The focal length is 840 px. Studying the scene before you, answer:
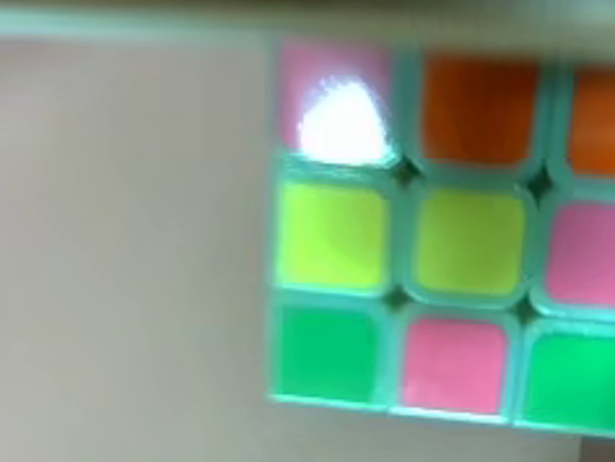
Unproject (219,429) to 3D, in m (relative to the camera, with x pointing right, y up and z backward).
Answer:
(-0.020, -0.046, -0.196)

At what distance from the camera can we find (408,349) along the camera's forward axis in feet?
0.394

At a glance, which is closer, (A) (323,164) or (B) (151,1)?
(A) (323,164)

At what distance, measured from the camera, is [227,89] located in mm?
174

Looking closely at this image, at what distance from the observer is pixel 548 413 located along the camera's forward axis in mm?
119

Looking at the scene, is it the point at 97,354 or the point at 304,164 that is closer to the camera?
the point at 304,164

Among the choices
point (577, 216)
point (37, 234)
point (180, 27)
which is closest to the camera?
point (577, 216)

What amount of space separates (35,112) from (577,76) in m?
0.118

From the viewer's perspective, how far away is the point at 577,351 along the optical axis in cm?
11.6

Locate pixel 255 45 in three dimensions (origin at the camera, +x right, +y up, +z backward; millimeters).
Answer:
(-10, 36, -171)

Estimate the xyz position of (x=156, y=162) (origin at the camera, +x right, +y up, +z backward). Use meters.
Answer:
(-0.031, 0.014, -0.181)

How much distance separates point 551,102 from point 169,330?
0.110 metres

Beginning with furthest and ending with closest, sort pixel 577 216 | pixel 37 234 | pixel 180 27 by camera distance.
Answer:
pixel 37 234
pixel 180 27
pixel 577 216

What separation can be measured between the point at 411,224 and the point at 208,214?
75mm

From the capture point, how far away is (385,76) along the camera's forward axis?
11.2 centimetres

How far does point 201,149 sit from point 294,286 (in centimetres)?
6.6

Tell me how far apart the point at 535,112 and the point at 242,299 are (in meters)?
0.093

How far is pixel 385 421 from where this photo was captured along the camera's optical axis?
0.188m

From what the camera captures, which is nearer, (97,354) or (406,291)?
(406,291)

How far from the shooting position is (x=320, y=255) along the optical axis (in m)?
0.119

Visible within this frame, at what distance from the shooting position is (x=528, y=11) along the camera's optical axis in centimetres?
16.0

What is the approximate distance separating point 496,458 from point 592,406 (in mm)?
73

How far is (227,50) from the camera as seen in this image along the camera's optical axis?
172 millimetres
